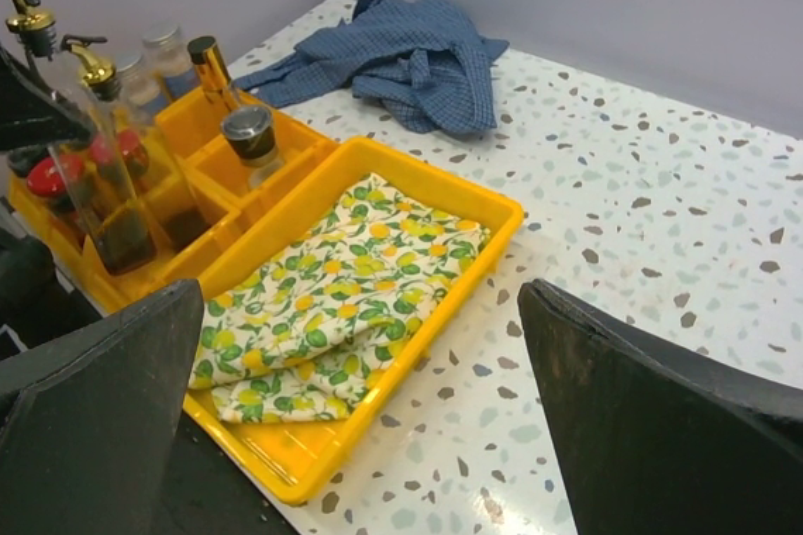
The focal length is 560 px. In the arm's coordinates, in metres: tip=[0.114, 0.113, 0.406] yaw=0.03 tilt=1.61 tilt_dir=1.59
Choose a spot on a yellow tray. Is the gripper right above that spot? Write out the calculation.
Yellow tray: at (293, 456)
Going straight down, the gripper lands: below the picture
Gap right in the picture ≈ -0.135 m
Gap up in the picture ≈ 0.094 m
Picture right, in the arm's axes = (cos(yaw), sin(yaw)) = (cos(0.03), sin(0.03)) = (1.000, 0.030)
Picture up, in the arm's axes = (-sin(yaw), cos(yaw)) = (-0.030, 1.000)
Move = gap right * picture right + gap up * picture up = -0.135 * (1.000, 0.030) + 0.094 * (-0.030, 1.000) = (-0.138, 0.090) m
Goal = tip + move = (0.114, 0.113) + (-0.138, 0.090) = (-0.024, 0.203) m
Distance to move = sqrt((-0.138)^2 + 0.090^2) = 0.165 m
Lined up (within 0.02 m)? 0.165 >= 0.02, so no
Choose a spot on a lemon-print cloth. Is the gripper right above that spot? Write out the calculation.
Lemon-print cloth: at (297, 344)
Going straight down, the gripper lands: below the picture
Gap right in the picture ≈ -0.124 m
Gap up in the picture ≈ 0.181 m
Picture right, in the arm's axes = (cos(yaw), sin(yaw)) = (cos(0.03), sin(0.03)) = (1.000, 0.030)
Picture up, in the arm's axes = (-sin(yaw), cos(yaw)) = (-0.030, 1.000)
Move = gap right * picture right + gap up * picture up = -0.124 * (1.000, 0.030) + 0.181 * (-0.030, 1.000) = (-0.129, 0.177) m
Goal = tip + move = (0.114, 0.113) + (-0.129, 0.177) = (-0.015, 0.290) m
Distance to move = sqrt((-0.129)^2 + 0.177^2) = 0.219 m
Lined up (within 0.02 m)? 0.219 >= 0.02, so no
